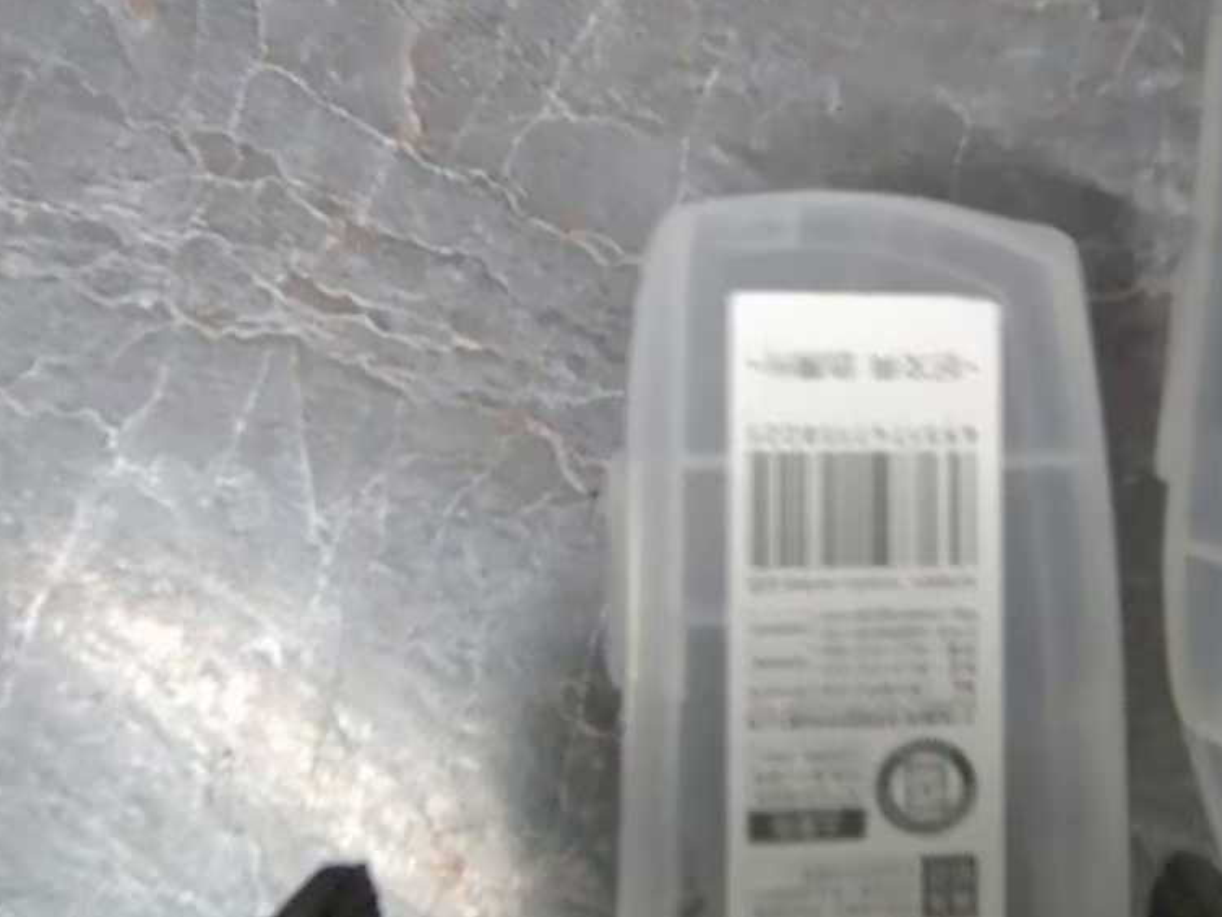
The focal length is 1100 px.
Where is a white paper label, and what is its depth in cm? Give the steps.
Pixel: (862, 380)
Opposite edges: (730, 804), (1004, 806)
Size in pixels = √((1004 - 730)² + (806 - 804)²) = 274 px
Real size ≈ 2.5 cm
Distance from the camera = focal length × real size / size in pixels = 1100 × 2.5 / 274 = 10.0 cm
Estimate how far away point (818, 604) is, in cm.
9.9
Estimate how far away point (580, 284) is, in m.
0.120
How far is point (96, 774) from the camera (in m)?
0.122
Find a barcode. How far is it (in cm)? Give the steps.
Pixel: (839, 510)
Opposite edges: (748, 509), (976, 509)
Size in pixels = 976 - 748 = 228 px
Real size ≈ 2.1 cm
Distance from the camera = focal length × real size / size in pixels = 1100 × 2.1 / 228 = 10.1 cm
